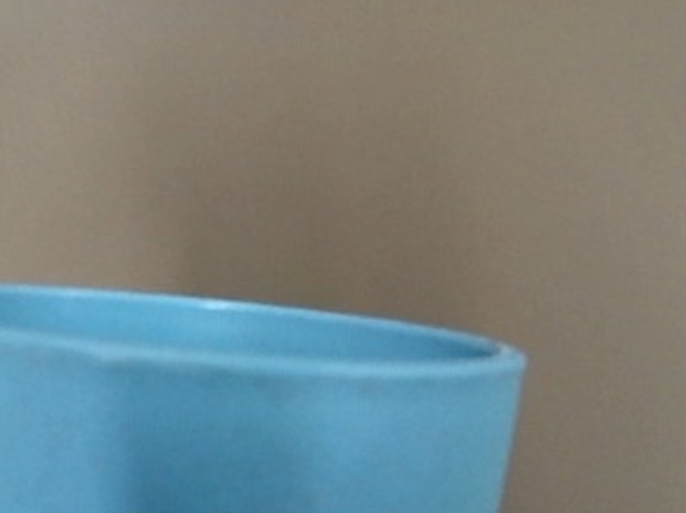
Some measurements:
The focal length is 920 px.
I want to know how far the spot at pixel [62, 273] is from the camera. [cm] 38.9 cm
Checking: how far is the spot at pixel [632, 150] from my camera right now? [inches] 18.3 in
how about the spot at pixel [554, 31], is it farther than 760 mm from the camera no
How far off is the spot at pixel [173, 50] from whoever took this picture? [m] 0.430 m
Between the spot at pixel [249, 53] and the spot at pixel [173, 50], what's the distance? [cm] 3.5 cm
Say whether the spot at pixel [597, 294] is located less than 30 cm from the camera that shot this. no
